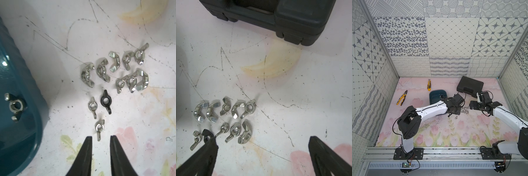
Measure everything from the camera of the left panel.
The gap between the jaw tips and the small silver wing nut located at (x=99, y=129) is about 0.09 m.
